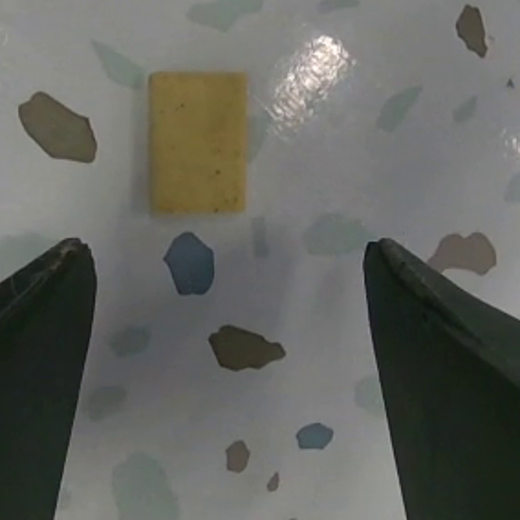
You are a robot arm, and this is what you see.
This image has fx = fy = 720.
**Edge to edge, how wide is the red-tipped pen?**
I can't tell, because I don't see any red-tipped pen.

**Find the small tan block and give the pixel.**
(196, 143)

